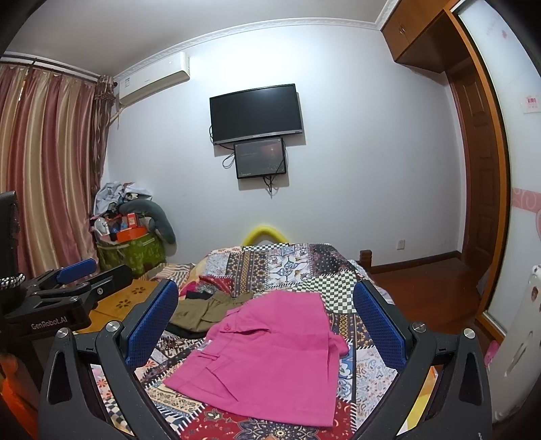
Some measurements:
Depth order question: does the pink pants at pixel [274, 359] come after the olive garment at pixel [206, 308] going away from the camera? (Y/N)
N
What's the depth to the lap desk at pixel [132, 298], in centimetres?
80.6 centimetres
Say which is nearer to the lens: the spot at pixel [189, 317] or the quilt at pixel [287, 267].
the spot at pixel [189, 317]
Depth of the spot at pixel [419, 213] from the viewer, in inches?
61.8 inches
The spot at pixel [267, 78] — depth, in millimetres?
1470 millimetres
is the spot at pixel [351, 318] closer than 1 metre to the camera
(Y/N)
Y
